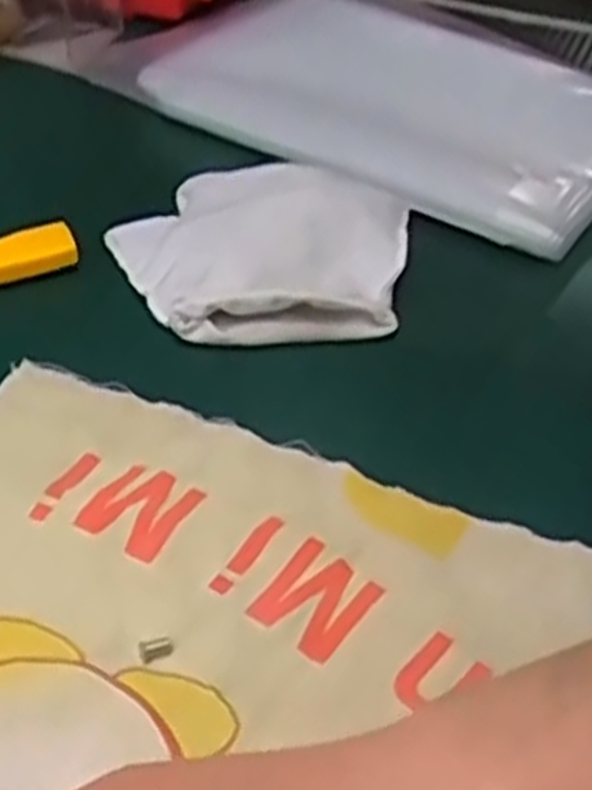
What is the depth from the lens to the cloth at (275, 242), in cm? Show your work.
Opposite edges: (104, 244), (407, 244)
True size parallel to the image plane: about 12.1 cm
Size in the image = 407 - 104 = 303 px
Focal length: about 1070 px
Distance = focal length * true size / size in the image = 1070 * 12.1 / 303 = 42.7 cm
